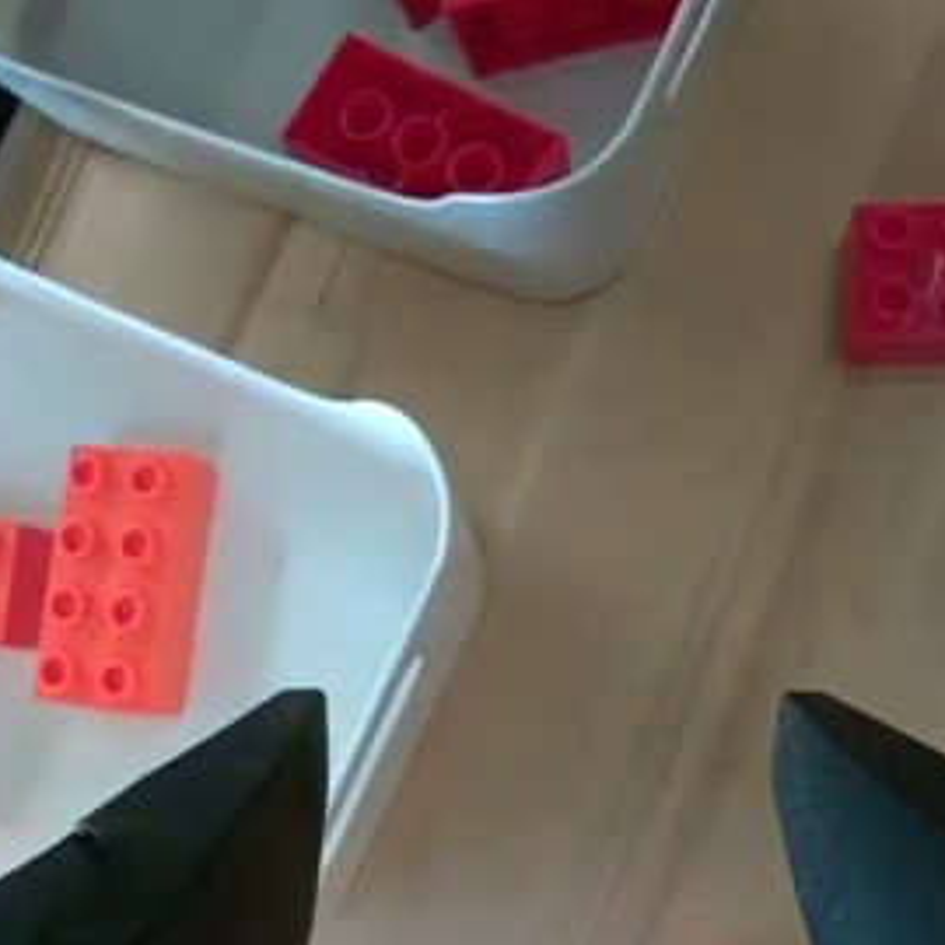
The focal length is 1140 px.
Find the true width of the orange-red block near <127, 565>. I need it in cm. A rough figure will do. The real width of the orange-red block near <127, 565> is roughly 4 cm.
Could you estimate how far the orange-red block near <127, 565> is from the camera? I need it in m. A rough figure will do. Measured from the camera, the orange-red block near <127, 565> is 0.27 m away.
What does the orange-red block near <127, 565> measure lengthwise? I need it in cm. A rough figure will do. Judging from the image, the orange-red block near <127, 565> is about 6 cm long.
